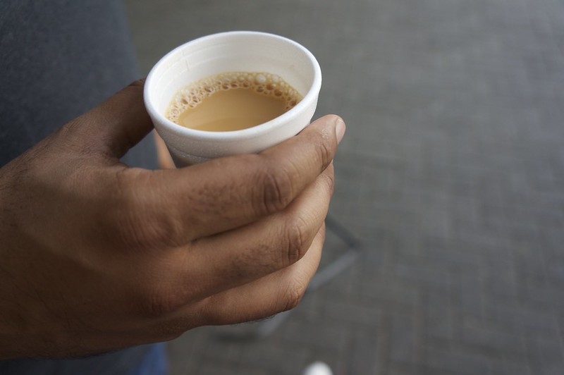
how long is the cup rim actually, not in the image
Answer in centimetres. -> The true length of the cup rim, not its pixel size, is 6.6 centimeters.
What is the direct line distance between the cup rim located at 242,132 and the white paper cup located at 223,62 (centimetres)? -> The vector from the cup rim located at 242,132 to the white paper cup located at 223,62 has a length of 7.2 centimeters.
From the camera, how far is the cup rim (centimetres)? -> Looking through the camera, the cup rim is about 22.0 centimeters away.
